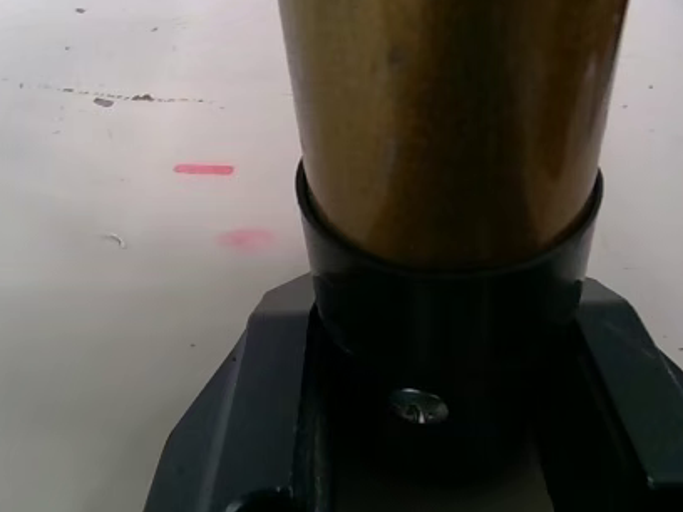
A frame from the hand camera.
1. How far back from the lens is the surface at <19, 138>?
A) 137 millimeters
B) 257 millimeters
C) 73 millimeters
A
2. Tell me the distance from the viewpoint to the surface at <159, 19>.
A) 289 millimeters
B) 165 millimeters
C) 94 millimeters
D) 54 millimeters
B
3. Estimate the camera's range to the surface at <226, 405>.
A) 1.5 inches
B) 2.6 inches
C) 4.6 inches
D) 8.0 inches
B
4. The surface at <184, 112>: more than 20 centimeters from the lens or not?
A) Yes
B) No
B
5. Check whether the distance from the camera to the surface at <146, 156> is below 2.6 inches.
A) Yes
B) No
B
